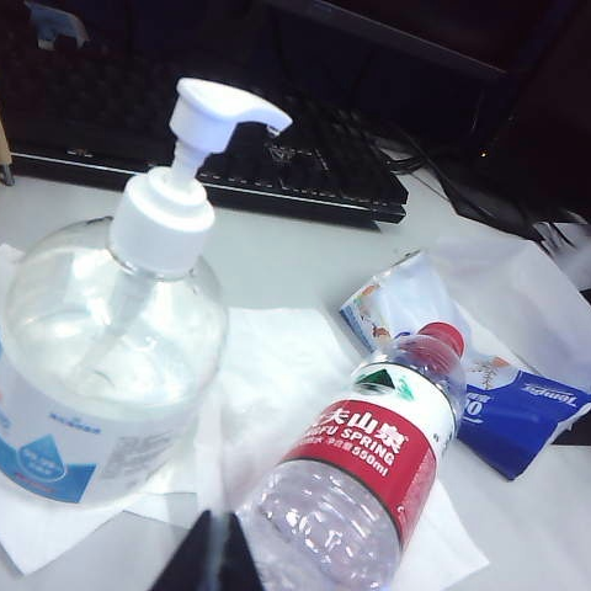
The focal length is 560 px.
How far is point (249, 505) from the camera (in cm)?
22.2
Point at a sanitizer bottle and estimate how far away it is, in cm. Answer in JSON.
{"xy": [107, 341], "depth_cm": 18.2}
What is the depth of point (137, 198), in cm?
17.2
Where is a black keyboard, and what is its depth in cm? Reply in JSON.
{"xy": [85, 111], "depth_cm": 38.4}
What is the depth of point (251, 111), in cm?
16.3
